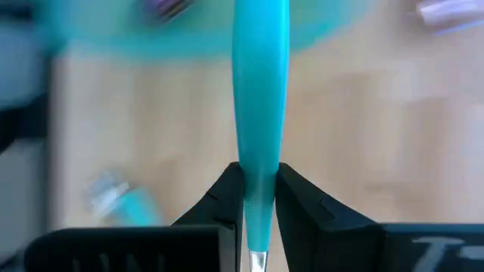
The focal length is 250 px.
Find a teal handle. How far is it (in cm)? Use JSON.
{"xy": [261, 16], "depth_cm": 7.2}
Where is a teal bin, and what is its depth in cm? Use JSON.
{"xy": [107, 23], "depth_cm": 21.1}
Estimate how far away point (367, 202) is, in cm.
19.8
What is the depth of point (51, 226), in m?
0.22
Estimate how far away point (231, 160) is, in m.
0.21
